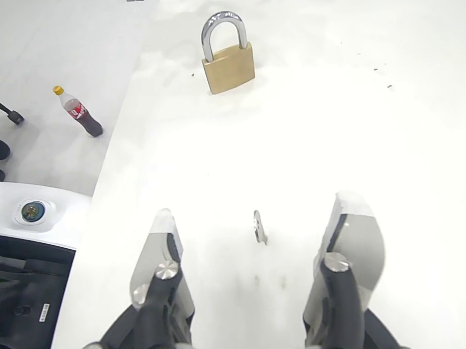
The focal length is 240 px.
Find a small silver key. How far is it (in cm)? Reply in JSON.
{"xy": [258, 229], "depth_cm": 16.9}
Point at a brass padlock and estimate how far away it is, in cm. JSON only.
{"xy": [228, 68], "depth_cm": 21.1}
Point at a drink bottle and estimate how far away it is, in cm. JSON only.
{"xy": [79, 112], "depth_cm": 100.0}
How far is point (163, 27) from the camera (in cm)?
27.5
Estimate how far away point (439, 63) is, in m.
0.217
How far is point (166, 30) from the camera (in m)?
0.272
